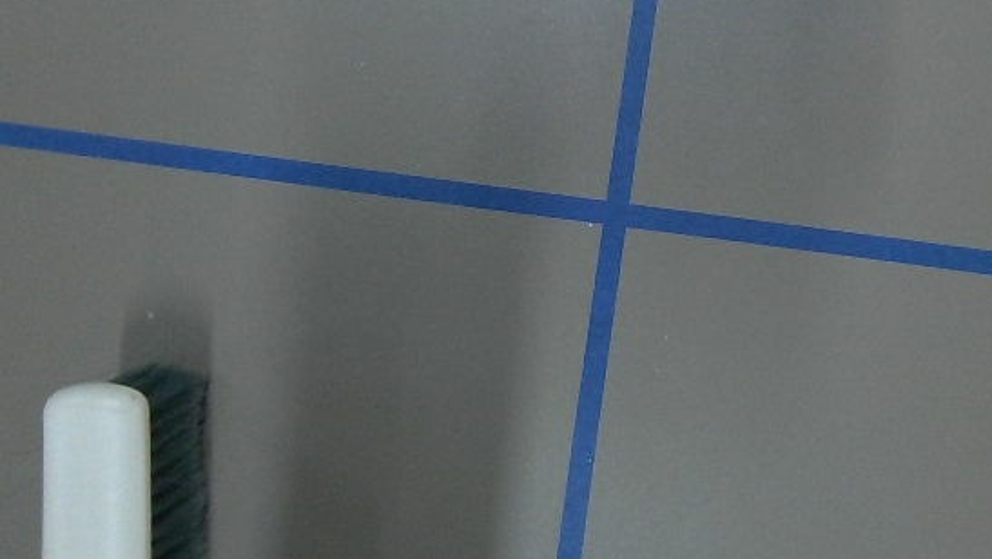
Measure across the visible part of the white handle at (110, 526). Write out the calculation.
Physical size: about 3.6 cm
Edges: (44, 526), (149, 526)
Size in pixels = 149 - 44 = 105 px
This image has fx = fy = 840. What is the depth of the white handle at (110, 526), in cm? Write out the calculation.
Depth = focal length * physical size / size in pixels = 840 * 3.6 / 105 = 28.8 cm
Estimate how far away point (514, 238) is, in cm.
35.0
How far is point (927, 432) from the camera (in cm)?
34.3
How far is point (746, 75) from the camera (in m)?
0.350
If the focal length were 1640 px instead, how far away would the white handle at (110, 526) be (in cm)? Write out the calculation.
Depth = focal length * physical size / size in pixels = 1640 * 3.6 / 105 = 56.2 cm
